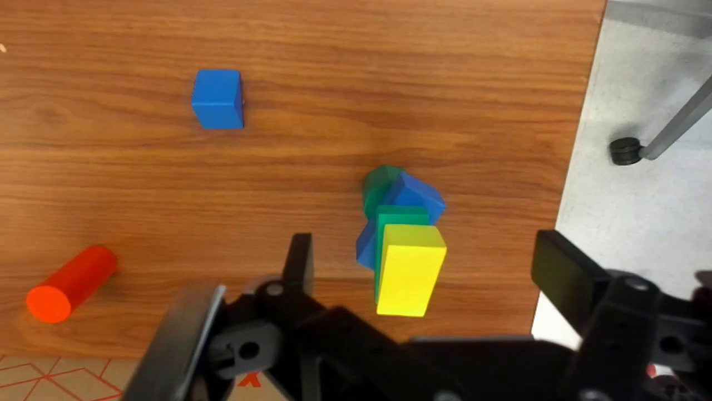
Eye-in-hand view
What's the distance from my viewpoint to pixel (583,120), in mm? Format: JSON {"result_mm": 1081}
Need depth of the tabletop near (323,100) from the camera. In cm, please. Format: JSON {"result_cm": 30.1}
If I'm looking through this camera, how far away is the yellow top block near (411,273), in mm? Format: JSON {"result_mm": 227}
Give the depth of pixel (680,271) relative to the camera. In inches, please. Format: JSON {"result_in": 49.2}
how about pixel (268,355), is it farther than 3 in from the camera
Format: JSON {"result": true}
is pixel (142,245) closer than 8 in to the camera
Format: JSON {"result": false}
